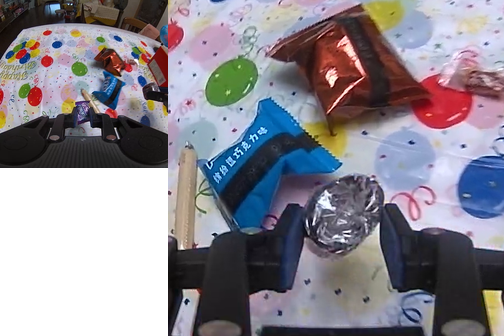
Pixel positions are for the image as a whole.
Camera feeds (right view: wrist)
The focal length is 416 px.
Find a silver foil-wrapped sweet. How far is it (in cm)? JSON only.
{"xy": [345, 216], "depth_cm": 14.1}
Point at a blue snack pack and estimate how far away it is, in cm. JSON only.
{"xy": [267, 169], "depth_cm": 23.2}
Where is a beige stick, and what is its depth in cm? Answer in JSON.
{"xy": [186, 188], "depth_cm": 26.6}
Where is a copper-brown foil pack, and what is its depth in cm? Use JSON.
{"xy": [353, 71], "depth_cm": 26.6}
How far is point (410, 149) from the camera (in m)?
0.273
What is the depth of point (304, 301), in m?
0.218
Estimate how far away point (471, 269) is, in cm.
7.8
